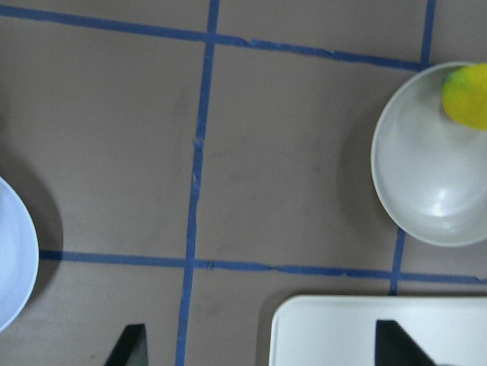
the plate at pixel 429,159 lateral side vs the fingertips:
right
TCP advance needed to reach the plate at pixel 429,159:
27cm
